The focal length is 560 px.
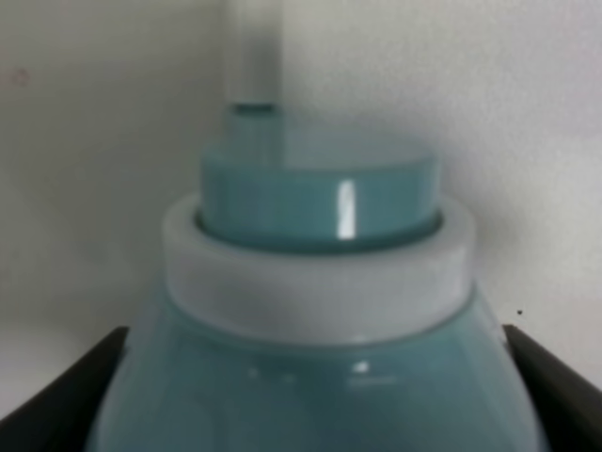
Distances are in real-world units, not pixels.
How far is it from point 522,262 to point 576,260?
0.041 ft

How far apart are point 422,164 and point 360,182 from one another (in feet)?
0.046

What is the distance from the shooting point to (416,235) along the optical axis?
0.431ft

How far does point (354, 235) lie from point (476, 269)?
1.17 inches

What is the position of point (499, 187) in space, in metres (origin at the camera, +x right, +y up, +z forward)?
(0.044, 0.009, 0.126)

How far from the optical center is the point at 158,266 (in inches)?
5.34

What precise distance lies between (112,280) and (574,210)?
0.108 meters

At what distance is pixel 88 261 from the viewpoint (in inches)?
5.36

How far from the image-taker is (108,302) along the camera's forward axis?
140 millimetres

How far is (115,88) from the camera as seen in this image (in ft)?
0.399

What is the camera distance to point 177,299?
0.135 meters

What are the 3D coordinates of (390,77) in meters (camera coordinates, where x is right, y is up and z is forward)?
(0.019, 0.032, 0.119)

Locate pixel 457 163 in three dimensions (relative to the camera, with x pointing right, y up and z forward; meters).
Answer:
(0.035, 0.014, 0.124)

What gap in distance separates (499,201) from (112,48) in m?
0.090

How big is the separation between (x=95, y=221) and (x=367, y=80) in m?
0.070

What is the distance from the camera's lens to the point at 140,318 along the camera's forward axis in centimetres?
13.7

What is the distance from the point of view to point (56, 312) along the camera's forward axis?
5.57 inches

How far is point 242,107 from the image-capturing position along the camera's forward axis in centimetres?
12.2
